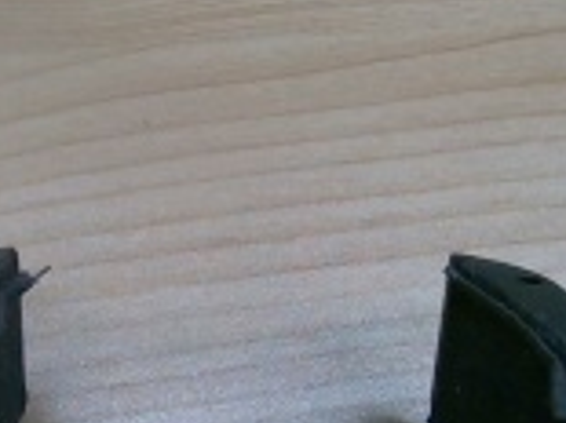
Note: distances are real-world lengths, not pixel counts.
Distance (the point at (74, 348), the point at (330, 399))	4 centimeters
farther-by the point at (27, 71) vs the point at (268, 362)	3 centimeters
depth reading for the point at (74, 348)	11 centimeters
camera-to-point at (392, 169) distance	14 centimeters
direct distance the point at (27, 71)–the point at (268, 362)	7 centimeters
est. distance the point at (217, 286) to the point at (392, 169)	4 centimeters
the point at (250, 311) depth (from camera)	12 centimeters
